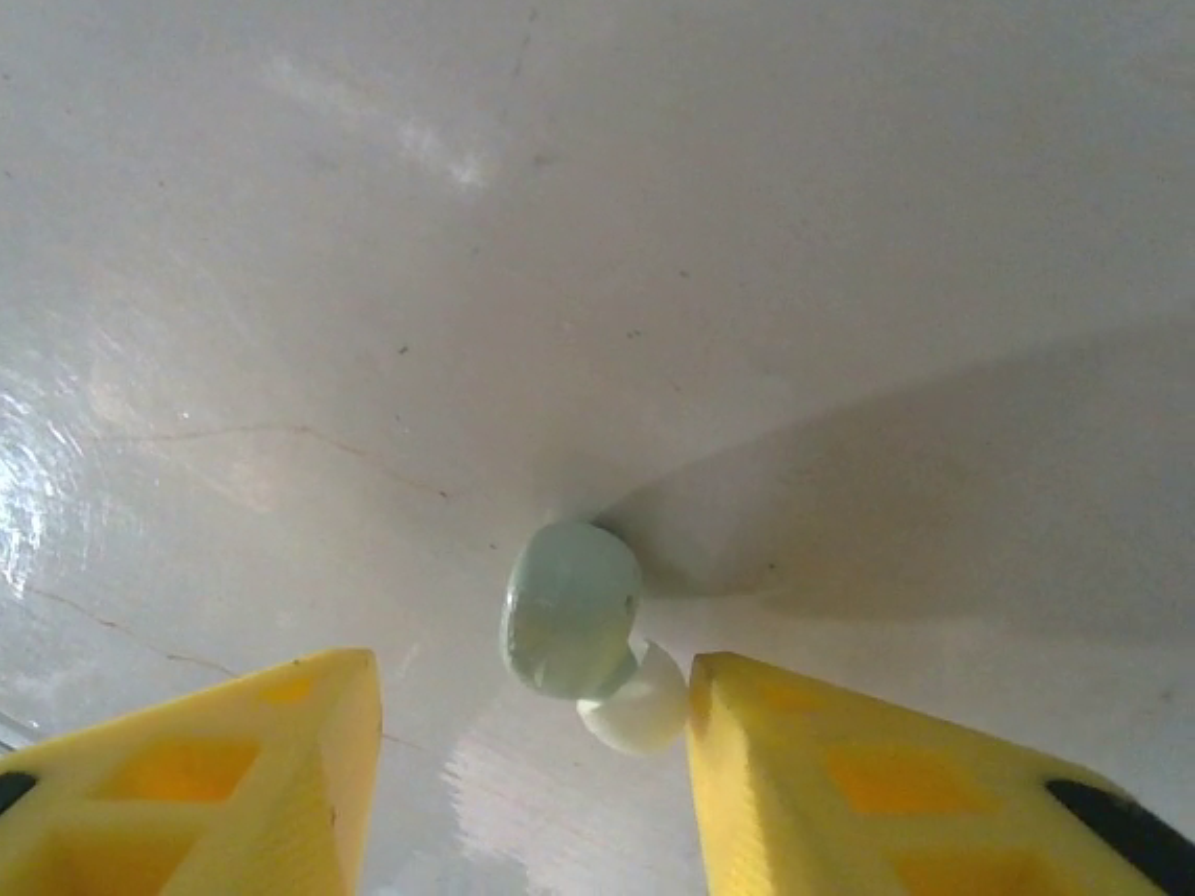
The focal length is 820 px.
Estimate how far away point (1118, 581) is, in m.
0.073
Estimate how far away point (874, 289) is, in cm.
6.5
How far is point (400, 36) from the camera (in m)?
0.066
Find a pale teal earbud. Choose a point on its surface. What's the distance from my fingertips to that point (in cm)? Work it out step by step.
Where the fingertips would meet: pixel (534, 688), depth ≈ 9.4 cm
Pale teal earbud: pixel (575, 583), depth ≈ 8.4 cm
Forward = object depth − fingertip depth = 8.4 − 9.4 = -1.0 cm
Right of the fingertips ≈ 0.4 cm
Down from the fingertips ≈ -1.4 cm
Distance = √(forward² + right² + down²) = √((-1.0)² + 0.4² + (-1.4)²) = 1.8 cm
